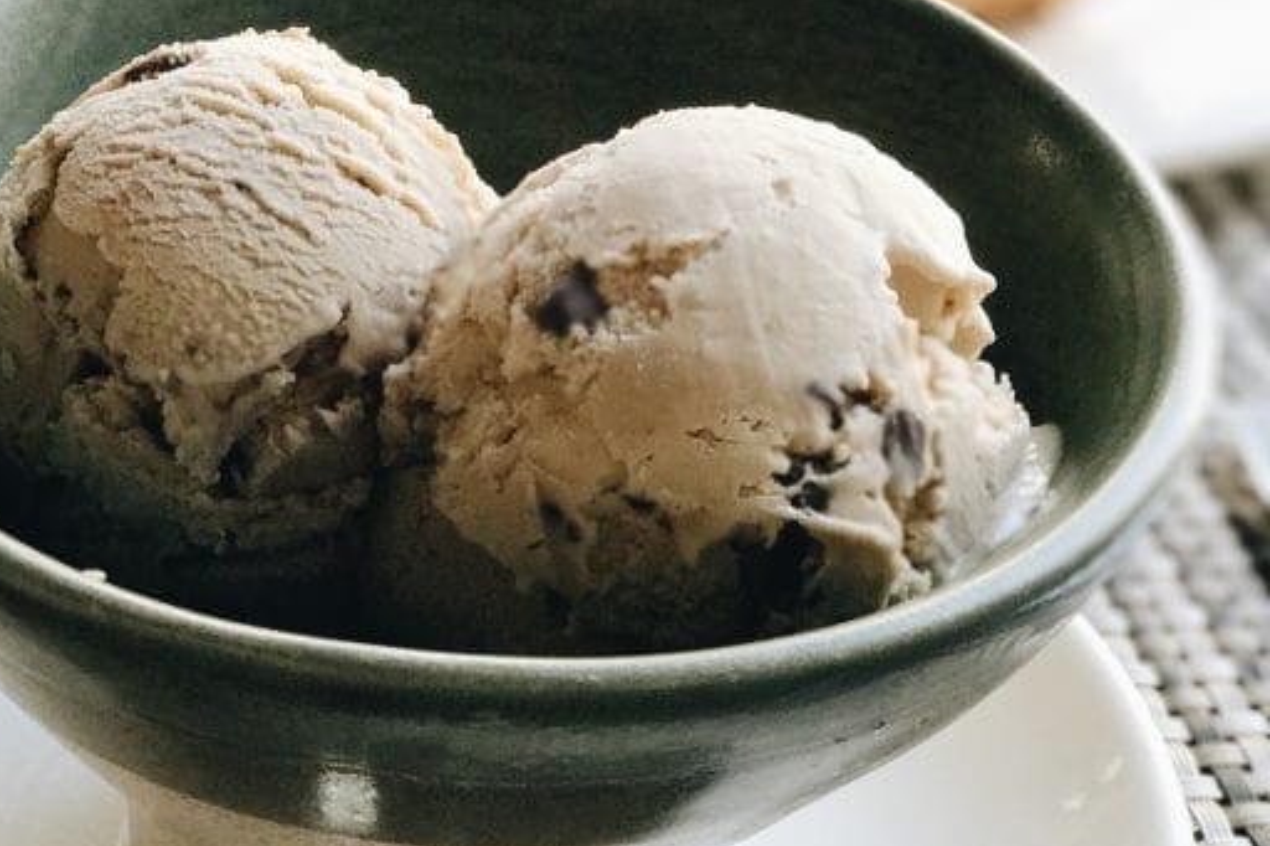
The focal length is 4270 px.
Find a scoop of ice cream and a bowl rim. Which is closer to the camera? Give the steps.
Scoop of ice cream: pixel (695, 400), depth ≈ 35.5 cm
Bowl rim: pixel (442, 671), depth ≈ 31.8 cm
Compare the depths: 31.8 < 35.5
Answer: bowl rim
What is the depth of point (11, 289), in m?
0.372
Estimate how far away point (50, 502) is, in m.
0.375
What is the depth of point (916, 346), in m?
0.363
